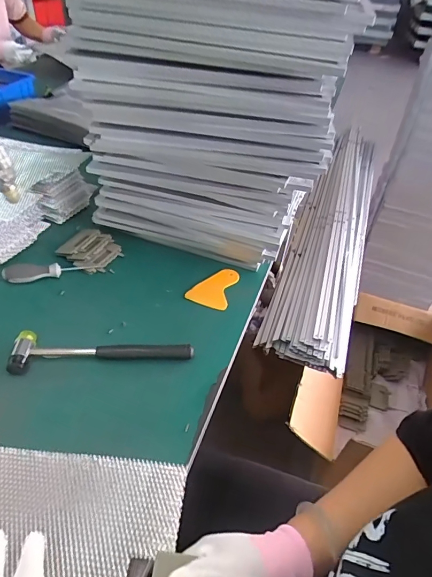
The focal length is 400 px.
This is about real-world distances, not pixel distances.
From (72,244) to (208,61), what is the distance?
390 millimetres

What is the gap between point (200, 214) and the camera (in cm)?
67.9

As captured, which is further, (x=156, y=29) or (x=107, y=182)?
(x=107, y=182)

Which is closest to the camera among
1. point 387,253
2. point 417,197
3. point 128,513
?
point 128,513

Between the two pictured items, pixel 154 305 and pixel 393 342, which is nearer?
pixel 154 305

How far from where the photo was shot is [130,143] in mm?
591

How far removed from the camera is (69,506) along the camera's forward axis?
0.413 metres

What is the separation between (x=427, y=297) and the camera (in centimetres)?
159.4

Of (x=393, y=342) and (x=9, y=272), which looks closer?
(x=9, y=272)

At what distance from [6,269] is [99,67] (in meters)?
0.349

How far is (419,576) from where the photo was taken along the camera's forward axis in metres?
0.241

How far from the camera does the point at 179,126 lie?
0.554 meters

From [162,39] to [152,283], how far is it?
1.175ft

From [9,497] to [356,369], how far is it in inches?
36.73

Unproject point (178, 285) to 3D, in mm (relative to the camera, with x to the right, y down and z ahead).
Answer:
(-64, -5, 678)

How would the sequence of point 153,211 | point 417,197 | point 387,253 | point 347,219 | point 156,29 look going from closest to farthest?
point 156,29
point 153,211
point 347,219
point 417,197
point 387,253

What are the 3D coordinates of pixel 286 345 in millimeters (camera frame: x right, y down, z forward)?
(143, 115, 802)

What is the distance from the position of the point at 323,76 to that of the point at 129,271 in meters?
0.422

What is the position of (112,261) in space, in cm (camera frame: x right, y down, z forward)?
(-18.5, -4.8, 70.8)

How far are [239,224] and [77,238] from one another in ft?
0.987

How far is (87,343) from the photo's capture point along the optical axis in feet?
1.850

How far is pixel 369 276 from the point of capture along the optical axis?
64.62 inches

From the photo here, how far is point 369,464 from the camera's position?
1.440 feet
